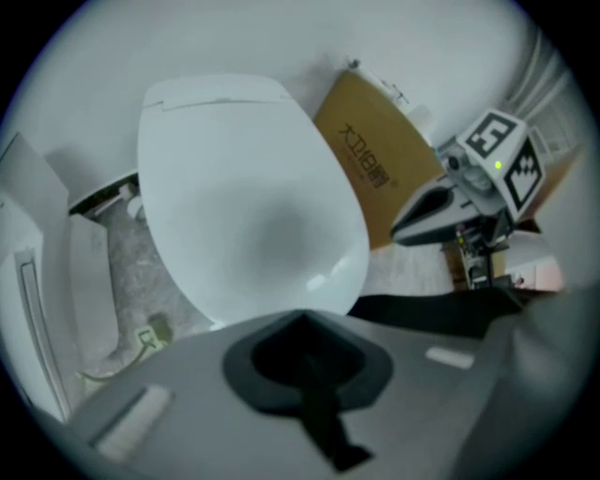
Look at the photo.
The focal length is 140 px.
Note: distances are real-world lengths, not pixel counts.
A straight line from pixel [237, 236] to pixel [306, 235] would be 3.9 inches long.
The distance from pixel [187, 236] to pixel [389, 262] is 50.2 inches.
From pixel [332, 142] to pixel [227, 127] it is 23.6 inches.
